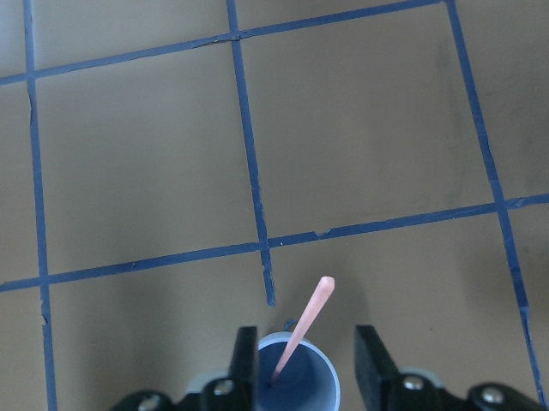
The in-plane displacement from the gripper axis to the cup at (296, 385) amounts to 7 mm to the right and 138 mm down.
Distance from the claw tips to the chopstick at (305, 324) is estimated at 91 mm.
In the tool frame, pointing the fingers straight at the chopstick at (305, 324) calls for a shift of 6 mm to the right and 27 mm down.
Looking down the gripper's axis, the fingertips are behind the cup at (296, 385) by 206 mm.
